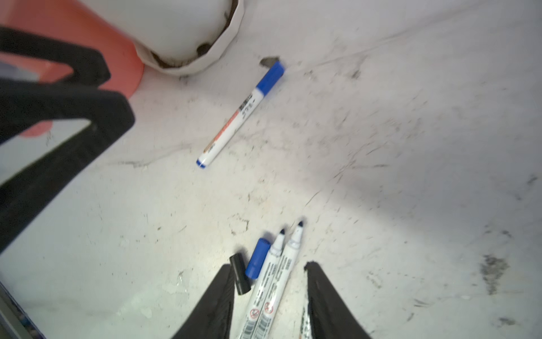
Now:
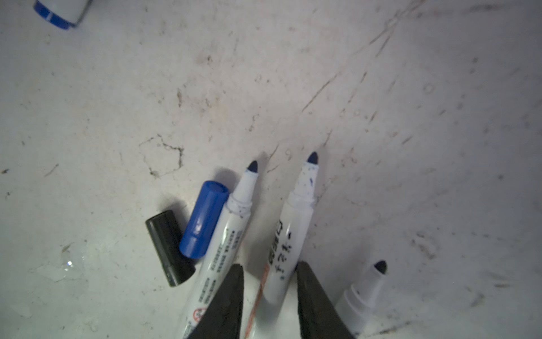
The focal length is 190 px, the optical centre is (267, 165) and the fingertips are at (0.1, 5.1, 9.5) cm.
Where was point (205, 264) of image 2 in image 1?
[258, 282]
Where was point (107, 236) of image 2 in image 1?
[204, 266]
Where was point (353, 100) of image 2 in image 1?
[328, 202]
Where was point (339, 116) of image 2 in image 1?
[322, 209]
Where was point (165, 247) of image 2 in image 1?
[238, 272]
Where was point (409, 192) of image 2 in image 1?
[361, 248]
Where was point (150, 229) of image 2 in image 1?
[232, 262]
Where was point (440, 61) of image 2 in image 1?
[366, 186]
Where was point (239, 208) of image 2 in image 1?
[275, 252]
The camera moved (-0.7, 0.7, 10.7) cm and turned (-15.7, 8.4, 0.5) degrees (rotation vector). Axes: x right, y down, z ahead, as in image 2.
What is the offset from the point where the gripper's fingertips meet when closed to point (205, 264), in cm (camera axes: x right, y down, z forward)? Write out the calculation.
Same point in image 1: (258, 282)
Lens distortion: small, but non-square pixels can throw off triangulation
Depth ≈ 9.3 cm
Right of the camera ≈ -3.0 cm
Down from the camera ≈ 4.5 cm
Offset = (right, down, depth) − fingertips = (-3.0, 4.5, 9.3) − (0.1, 5.1, 9.5) = (-3.1, -0.6, -0.2) cm
Is that point where the fingertips would close? maybe
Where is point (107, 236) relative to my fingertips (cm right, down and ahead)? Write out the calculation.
Same point in image 1: (204, 266)
Lens distortion: small
With the camera's turn undone = (204, 266) rotated by (15.7, -8.4, -0.5) degrees = (180, 211)
Shift in x = 180 − 107 = 73 px
Pixels from centre = 180 − 267 = -87 px
Depth = (focal length × move right − pixels from centre × move ahead) / shift = (190 × (-0.7) − (-87) × 10.7) / 73 = (-133 − (-930.9)) / 73 = 797.9 / 73 = 10.9 cm
Right of the camera ≈ -9.2 cm
Down from the camera ≈ 3.8 cm
Offset = (right, down, depth) − fingertips = (-9.2, 3.8, 10.9) − (0.1, 5.1, 9.5) = (-9.3, -1.3, 1.4) cm
Is that point where the fingertips would close? no
